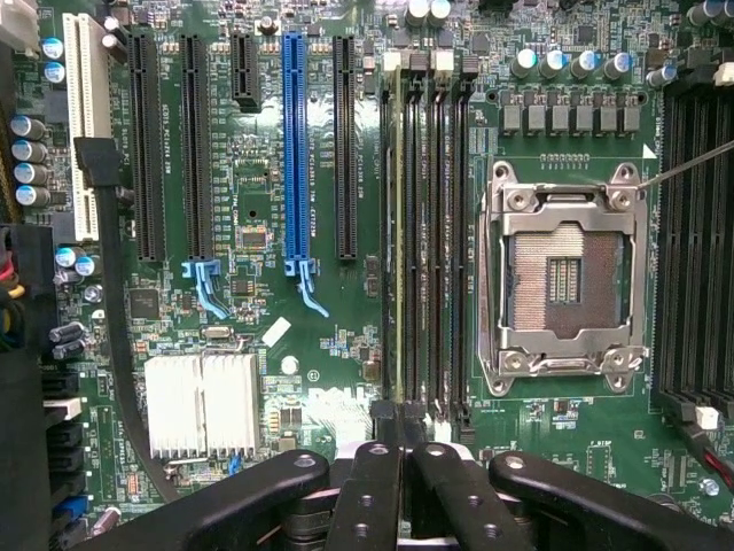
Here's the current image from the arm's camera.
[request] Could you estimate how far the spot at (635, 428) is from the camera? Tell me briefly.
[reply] Maybe 8.2 inches.
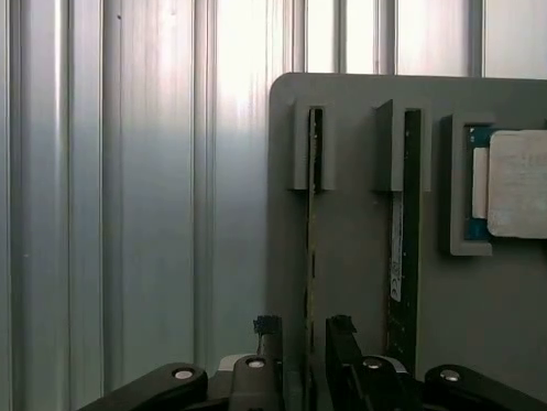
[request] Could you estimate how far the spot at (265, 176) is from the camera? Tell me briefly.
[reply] Maybe 7.3 inches.
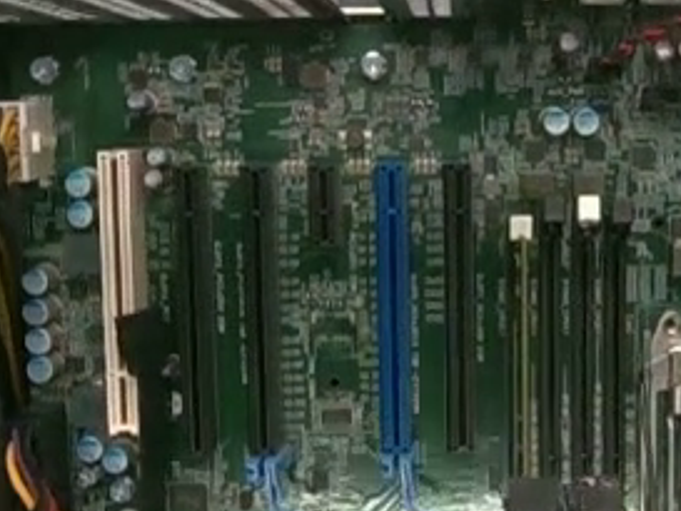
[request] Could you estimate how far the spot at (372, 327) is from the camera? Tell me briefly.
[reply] Maybe 12.4 inches.
